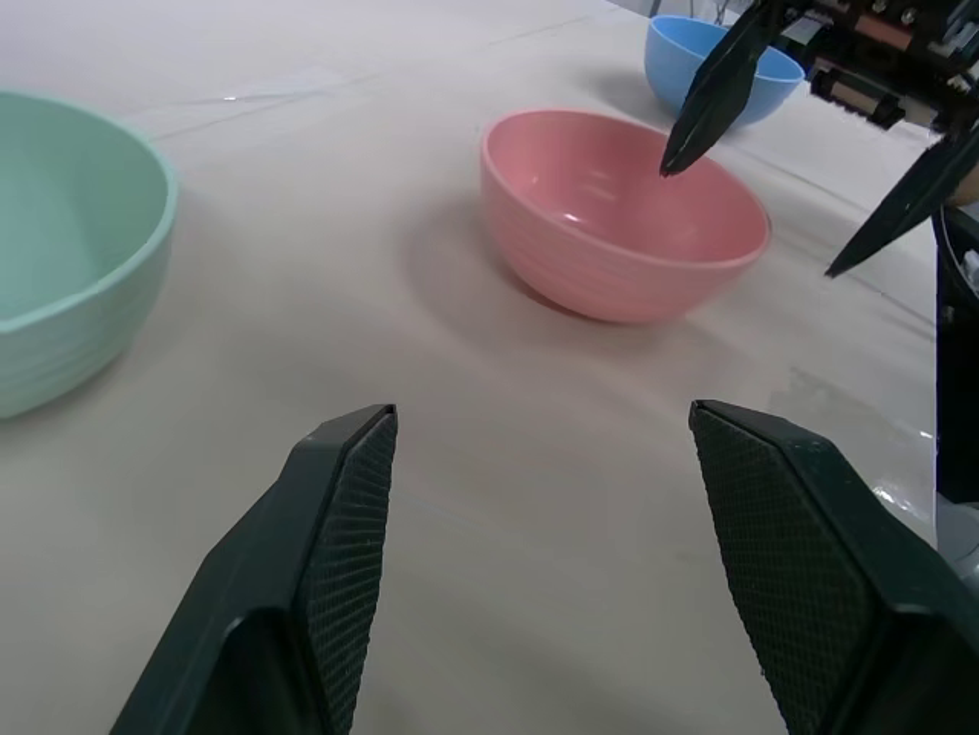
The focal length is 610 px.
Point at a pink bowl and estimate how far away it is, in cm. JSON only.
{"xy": [681, 248], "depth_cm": 31.4}
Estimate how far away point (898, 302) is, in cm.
37.9
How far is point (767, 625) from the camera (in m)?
0.077
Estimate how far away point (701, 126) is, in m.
0.234
